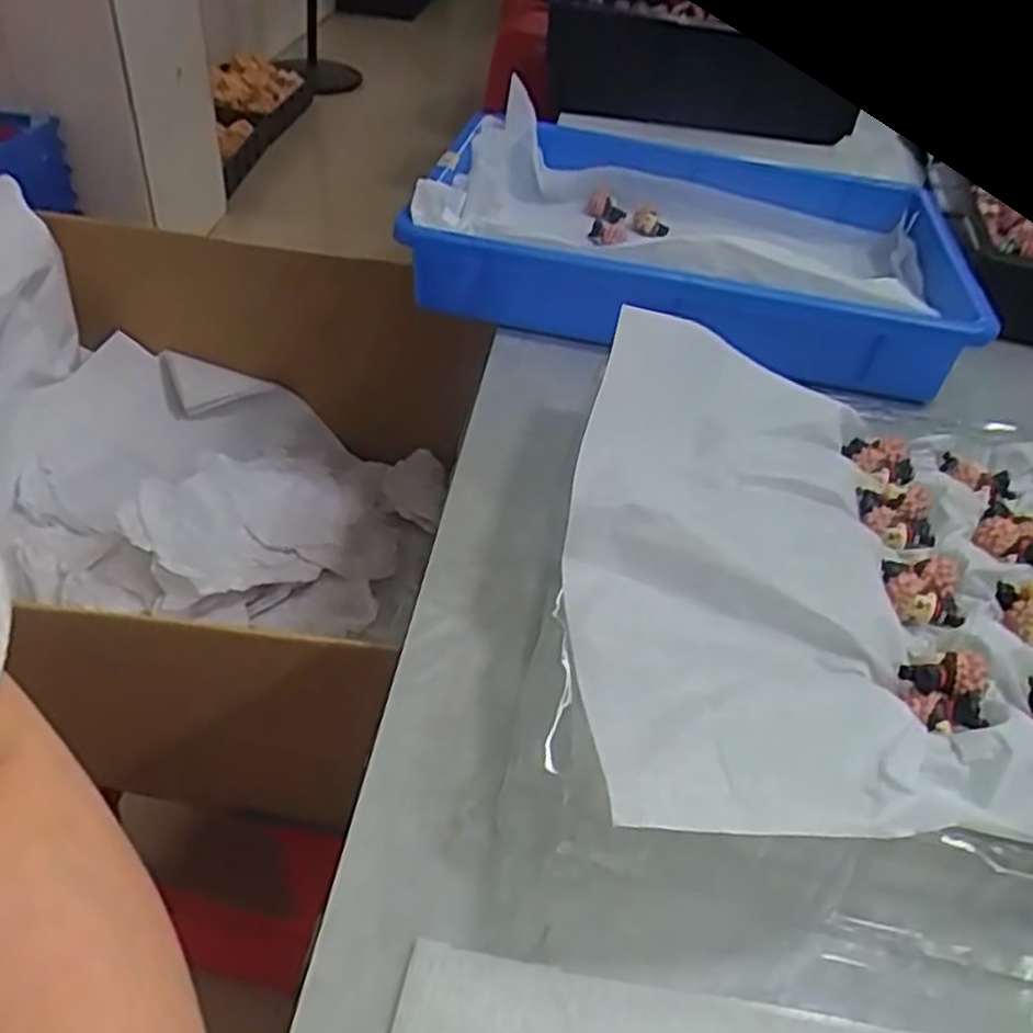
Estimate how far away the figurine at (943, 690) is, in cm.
32.3
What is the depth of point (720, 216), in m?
0.572
